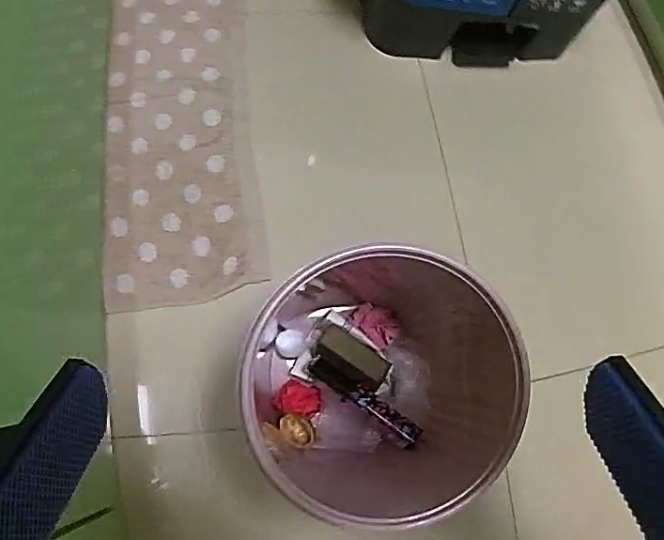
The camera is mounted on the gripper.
Which is nearer to us in this shot, the spot at (283, 260) or the spot at (520, 349)? Answer: spot at (520, 349)
Which is nearer to us in this shot, the spot at (108, 83) or the pink waste basket near (492, 323)? Answer: pink waste basket near (492, 323)
Which is nearer to us in this shot, the spot at (454, 424) or the spot at (456, 226)? Answer: spot at (454, 424)
Report the depth value at the spot at (258, 279). Give it in m. Answer: 0.715
Along the viewing direction, how far away is the spot at (595, 203)? Give it in m. Answer: 0.813
Find the real distance, not the image one, between the pink waste basket near (492, 323) and the spot at (520, 349). Give it in m. Answer: 0.031
Measure how far the spot at (258, 279) and the spot at (454, 424) are from each other. Give it in m. Answer: 0.320
